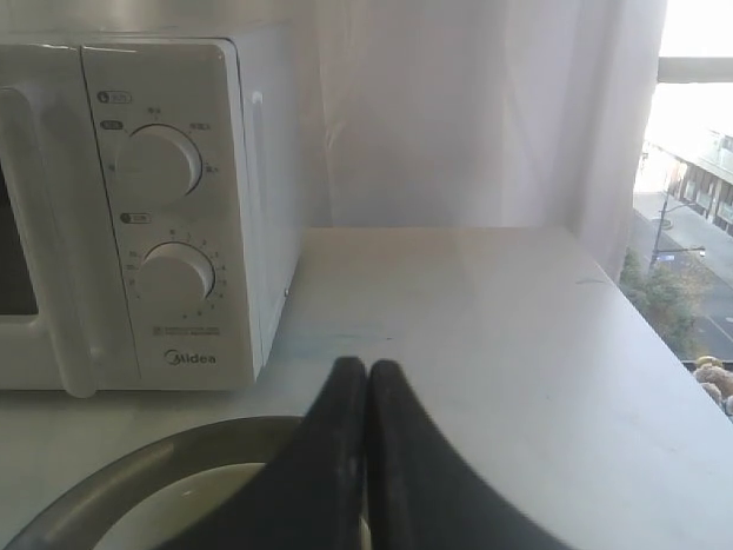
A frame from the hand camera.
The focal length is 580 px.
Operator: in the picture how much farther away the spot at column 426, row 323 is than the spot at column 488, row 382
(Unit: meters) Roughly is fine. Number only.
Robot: 0.08
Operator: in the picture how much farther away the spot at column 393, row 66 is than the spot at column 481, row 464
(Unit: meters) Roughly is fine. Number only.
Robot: 0.33
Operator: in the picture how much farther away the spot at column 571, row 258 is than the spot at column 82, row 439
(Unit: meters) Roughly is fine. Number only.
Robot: 0.29
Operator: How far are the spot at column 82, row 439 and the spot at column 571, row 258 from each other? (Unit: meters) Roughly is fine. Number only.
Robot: 0.55
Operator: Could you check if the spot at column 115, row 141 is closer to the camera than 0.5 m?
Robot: Yes
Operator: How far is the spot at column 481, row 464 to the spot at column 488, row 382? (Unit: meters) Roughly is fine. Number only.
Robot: 0.09
